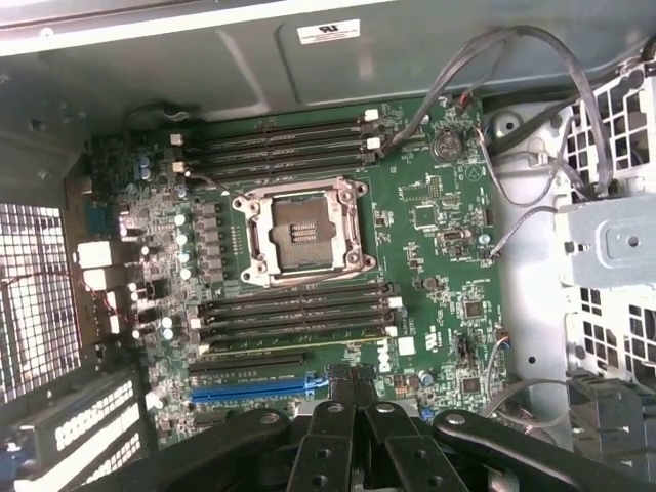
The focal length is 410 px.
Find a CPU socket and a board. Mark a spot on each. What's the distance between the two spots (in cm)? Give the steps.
CPU socket: at (301, 224), depth ≈ 30.9 cm
Board: at (424, 215), depth ≈ 30.7 cm
Offset in the image plane ≈ 9.4 cm
Depth offset = 30.9 − 30.7 = 0.2 cm
Straight-line distance = √(offset in the image plane² + depth offset²) = √(9.4² + 0.2²) = 9.4 cm
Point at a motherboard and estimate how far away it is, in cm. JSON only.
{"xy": [301, 251], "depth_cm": 30.9}
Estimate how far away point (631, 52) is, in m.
0.267
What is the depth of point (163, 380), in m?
0.321
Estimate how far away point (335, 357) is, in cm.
31.4
